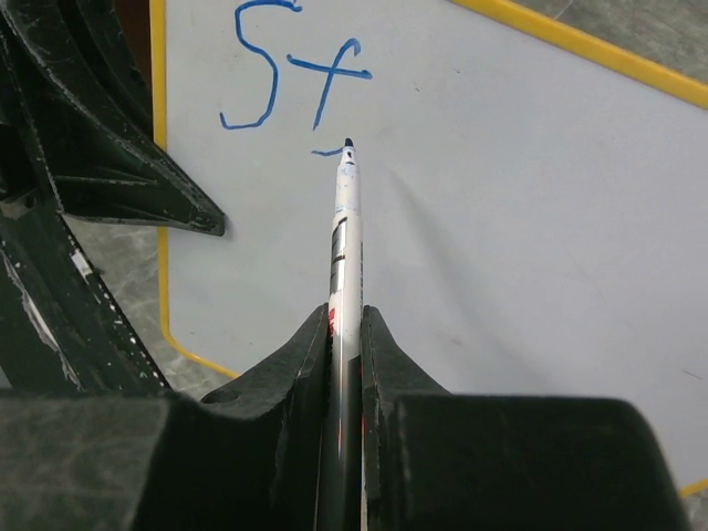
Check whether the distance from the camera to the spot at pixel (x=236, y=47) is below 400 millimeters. yep
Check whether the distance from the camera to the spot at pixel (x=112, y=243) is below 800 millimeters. yep
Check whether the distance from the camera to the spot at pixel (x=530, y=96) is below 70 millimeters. nope
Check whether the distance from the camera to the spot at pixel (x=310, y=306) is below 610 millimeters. yep
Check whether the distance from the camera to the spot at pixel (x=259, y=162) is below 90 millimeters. nope
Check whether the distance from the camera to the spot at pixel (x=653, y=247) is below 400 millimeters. yep
